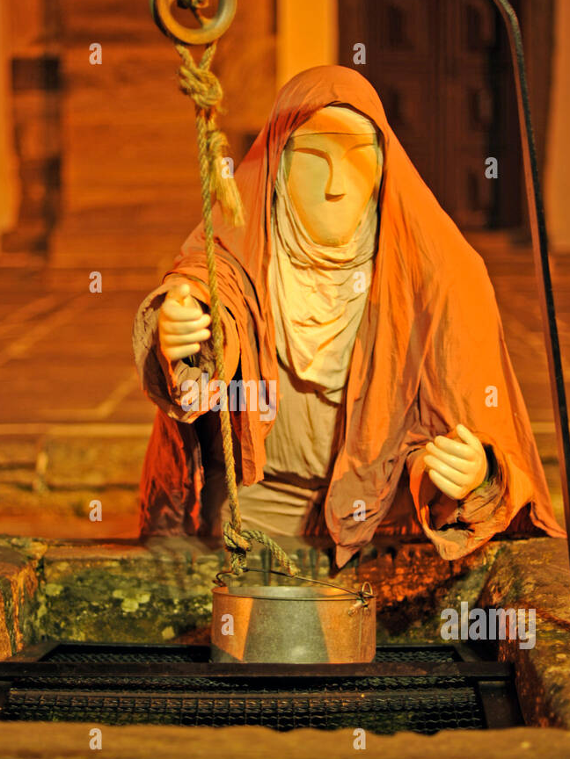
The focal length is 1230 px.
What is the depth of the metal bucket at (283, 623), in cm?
235.0
